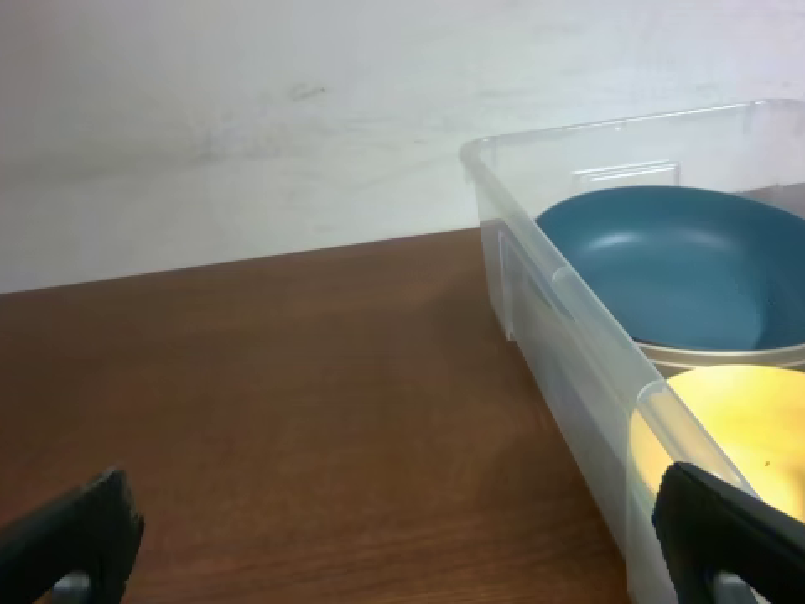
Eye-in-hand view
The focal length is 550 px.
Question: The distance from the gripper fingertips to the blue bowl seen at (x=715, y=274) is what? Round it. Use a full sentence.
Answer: The separation between the fingertips and the blue bowl measures 40 cm.

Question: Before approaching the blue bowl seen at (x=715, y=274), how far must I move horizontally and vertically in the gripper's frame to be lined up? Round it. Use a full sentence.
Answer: The in-plane displacement from the gripper axis to the blue bowl seen at (x=715, y=274) amounts to 24 cm to the right and 9 cm down.

